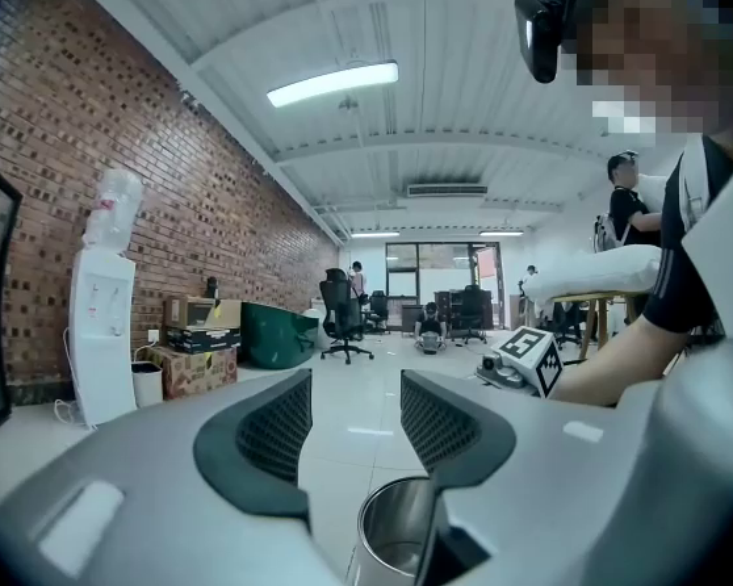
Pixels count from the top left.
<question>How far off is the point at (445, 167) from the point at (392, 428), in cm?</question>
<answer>343 cm</answer>
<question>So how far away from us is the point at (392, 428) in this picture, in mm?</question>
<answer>1016 mm</answer>
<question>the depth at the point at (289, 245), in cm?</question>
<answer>299 cm</answer>
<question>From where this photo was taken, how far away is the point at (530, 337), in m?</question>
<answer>0.23 m</answer>
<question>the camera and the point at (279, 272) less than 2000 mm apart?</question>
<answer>No</answer>
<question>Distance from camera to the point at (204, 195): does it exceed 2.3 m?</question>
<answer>No</answer>
